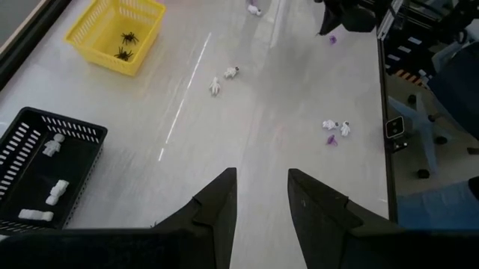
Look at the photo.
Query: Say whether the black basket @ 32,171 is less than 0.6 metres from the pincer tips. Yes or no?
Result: Yes.
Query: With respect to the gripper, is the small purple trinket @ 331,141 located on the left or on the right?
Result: right
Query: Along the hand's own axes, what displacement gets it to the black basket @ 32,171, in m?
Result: left 0.309, down 0.108, forward 0.206
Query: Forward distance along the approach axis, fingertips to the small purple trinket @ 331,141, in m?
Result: 0.376
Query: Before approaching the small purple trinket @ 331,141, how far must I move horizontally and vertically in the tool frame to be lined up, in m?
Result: right 0.177, down 0.127
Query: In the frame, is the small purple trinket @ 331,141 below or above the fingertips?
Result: Above.
